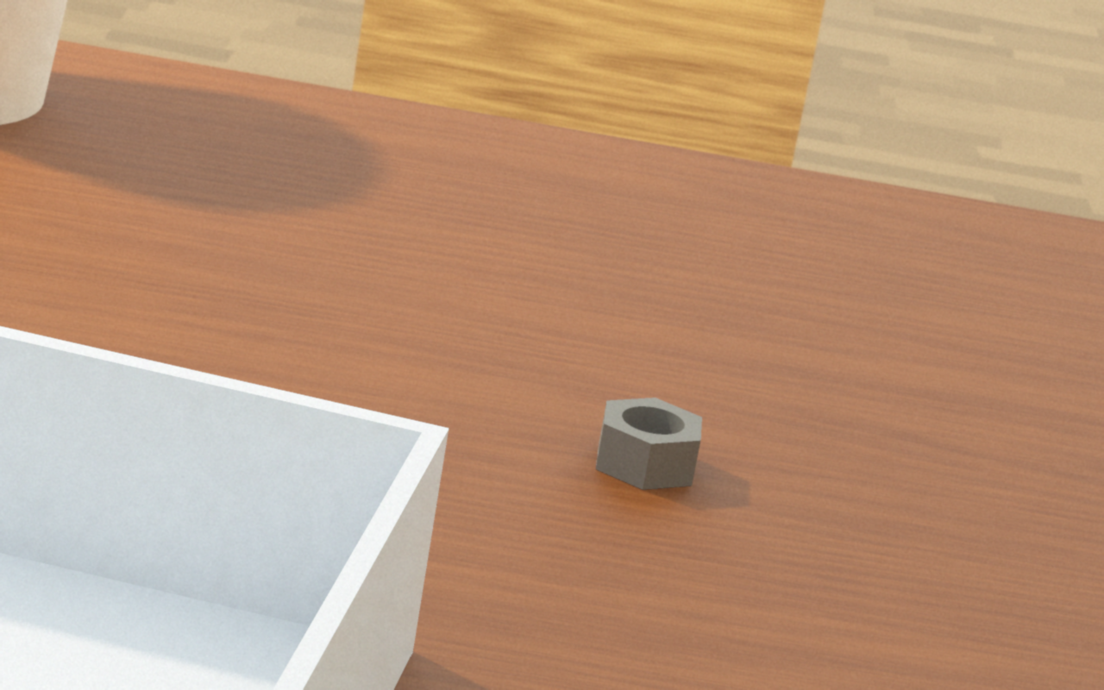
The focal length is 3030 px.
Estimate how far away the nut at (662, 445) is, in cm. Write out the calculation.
Actual size ≈ 2.6 cm
Edge pixels: (600, 434), (697, 452)
Apparent size = √((697 − 600)² + (452 − 434)²) = 99 px
Depth = focal length × actual size / apparent size = 3030 × 2.6 / 99 = 79.6 cm
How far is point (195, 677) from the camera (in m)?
0.66
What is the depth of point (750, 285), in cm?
93.2
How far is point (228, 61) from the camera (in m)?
3.48
